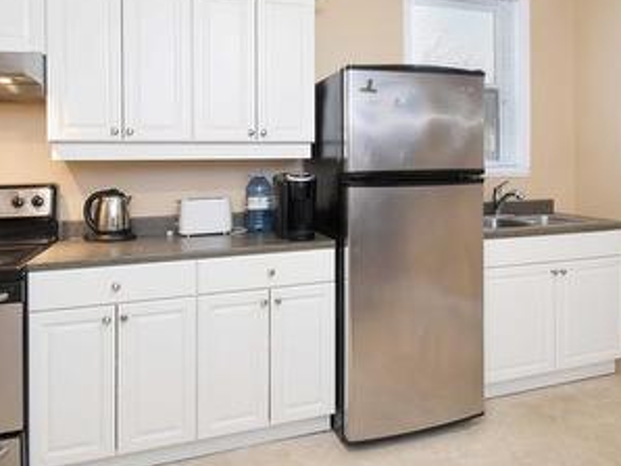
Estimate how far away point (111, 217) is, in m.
2.45
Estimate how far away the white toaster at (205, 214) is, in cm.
263.9
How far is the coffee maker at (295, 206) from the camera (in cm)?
248.6
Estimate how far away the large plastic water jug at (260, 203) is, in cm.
276.2
